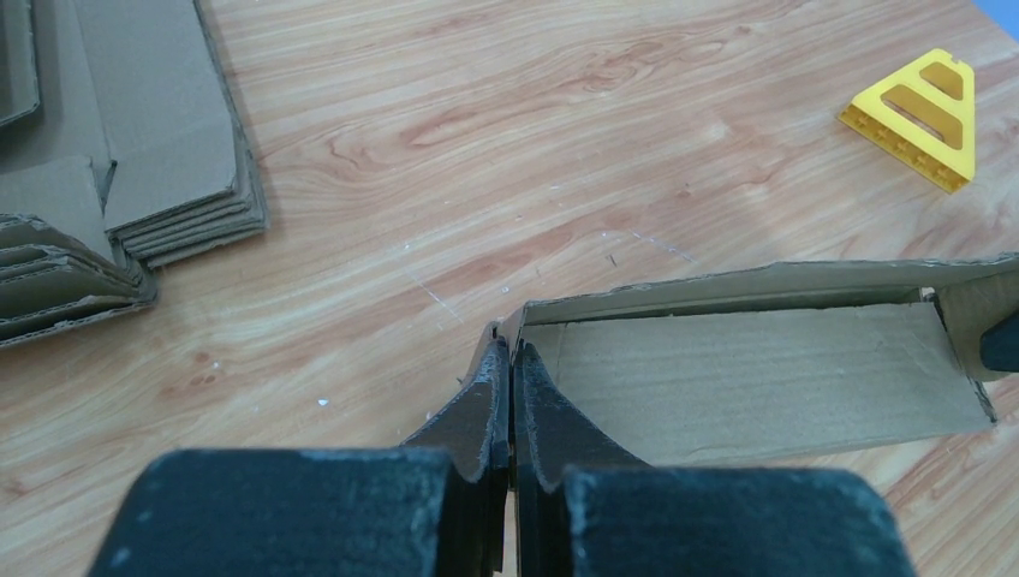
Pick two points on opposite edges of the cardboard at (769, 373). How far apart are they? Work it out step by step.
Physical size: about 6.1 cm
Endpoints: (756, 270), (781, 456)
Size in the image = sqrt((781 - 756)^2 + (456 - 270)^2) = 188 px
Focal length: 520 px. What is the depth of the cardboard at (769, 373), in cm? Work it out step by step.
Depth = focal length * physical size / size in the image = 520 * 6.1 / 188 = 16.9 cm
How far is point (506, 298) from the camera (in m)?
0.272
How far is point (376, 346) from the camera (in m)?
0.249
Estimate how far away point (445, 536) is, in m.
0.033
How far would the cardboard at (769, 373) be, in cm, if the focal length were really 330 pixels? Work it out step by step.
Depth = focal length * physical size / size in the image = 330 * 6.1 / 188 = 10.7 cm
